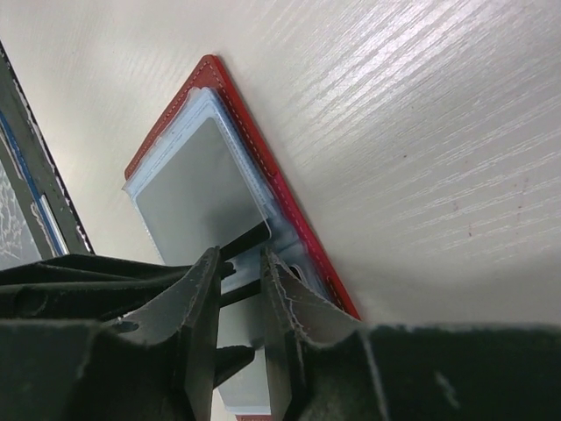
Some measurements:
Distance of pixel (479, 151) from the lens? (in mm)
I'd say 105 mm.
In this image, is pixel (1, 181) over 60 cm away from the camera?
Nope
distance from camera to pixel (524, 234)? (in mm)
It's about 103 mm away.
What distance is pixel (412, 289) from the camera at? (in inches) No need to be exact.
That's 5 in.
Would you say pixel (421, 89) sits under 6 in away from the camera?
Yep
